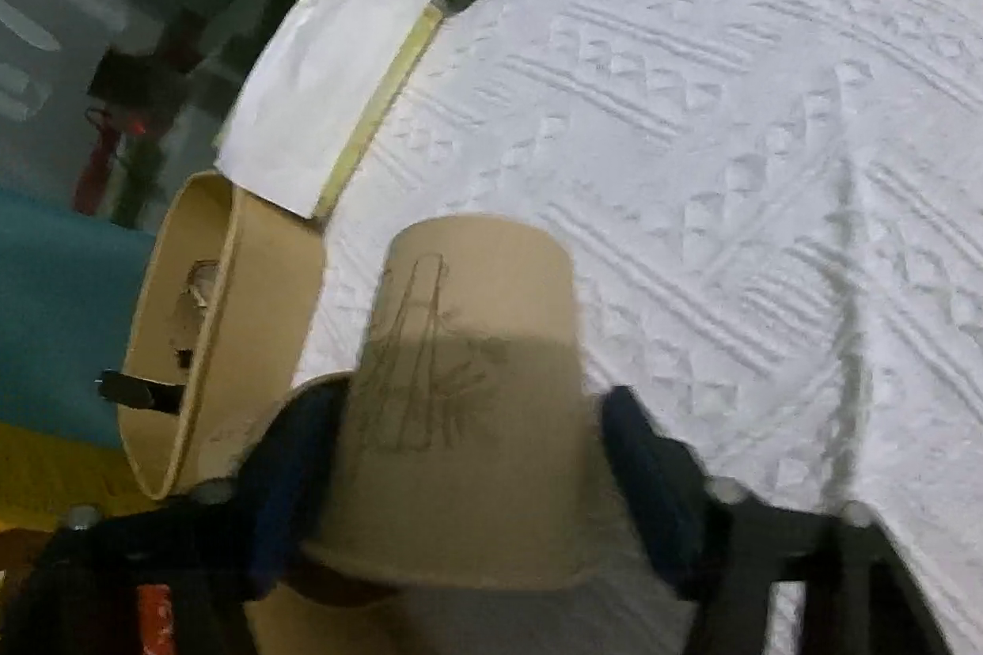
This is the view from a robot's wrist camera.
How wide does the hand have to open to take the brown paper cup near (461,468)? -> 5.3 centimeters
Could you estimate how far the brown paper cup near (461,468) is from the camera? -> 8.4 centimeters
